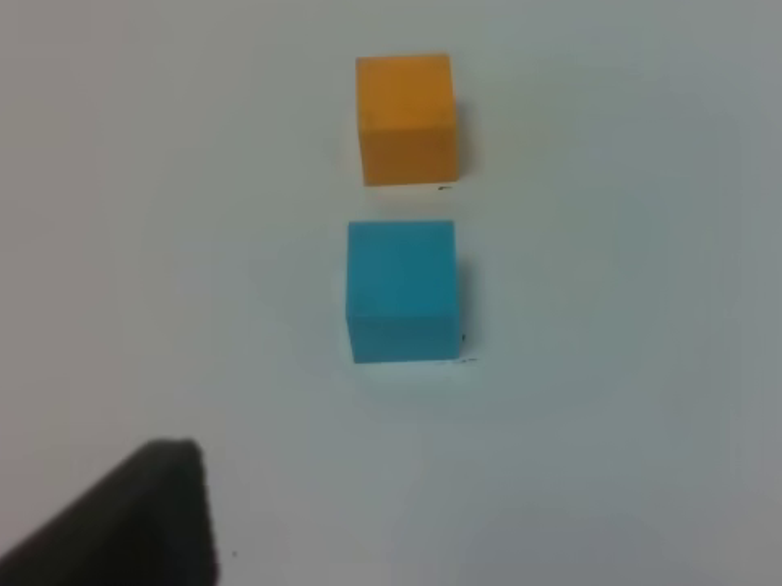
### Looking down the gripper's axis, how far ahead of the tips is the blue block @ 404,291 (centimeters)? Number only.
22.3

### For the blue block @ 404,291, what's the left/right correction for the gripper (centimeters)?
left 3.2

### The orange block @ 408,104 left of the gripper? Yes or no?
Yes

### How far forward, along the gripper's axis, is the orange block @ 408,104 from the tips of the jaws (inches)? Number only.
11.9

